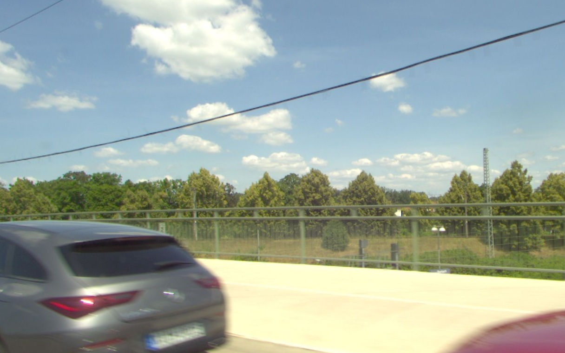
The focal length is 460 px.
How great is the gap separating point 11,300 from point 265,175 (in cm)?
7490

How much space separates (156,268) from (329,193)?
75.2 meters

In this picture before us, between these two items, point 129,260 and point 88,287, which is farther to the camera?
point 129,260

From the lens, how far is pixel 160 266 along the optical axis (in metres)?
3.78

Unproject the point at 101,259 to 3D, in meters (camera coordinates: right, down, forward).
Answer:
(-1.40, 0.63, 3.67)

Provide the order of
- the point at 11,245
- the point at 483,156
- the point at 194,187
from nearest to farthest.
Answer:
the point at 11,245 → the point at 483,156 → the point at 194,187

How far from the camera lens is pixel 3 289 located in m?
3.63

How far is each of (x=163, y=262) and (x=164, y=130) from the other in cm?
1020

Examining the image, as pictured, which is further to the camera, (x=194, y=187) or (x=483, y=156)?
(x=194, y=187)

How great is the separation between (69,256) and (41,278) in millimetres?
276

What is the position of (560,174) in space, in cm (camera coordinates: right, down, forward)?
(4394, -40, 6857)

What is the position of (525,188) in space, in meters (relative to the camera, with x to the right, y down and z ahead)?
(35.59, 1.53, 63.67)

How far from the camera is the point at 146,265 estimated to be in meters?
3.76

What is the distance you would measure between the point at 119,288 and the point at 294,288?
4.20m

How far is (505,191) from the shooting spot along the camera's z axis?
6429 centimetres

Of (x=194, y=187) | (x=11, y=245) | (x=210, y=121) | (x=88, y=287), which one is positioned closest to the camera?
(x=88, y=287)

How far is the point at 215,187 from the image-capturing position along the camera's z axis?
249ft

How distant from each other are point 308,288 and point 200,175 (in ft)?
234

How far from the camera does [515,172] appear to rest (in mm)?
65512

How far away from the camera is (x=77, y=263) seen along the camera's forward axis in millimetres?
3560

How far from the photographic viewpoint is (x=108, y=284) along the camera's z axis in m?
3.39

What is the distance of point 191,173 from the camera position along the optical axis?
78.0 meters

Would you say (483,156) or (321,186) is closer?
(483,156)
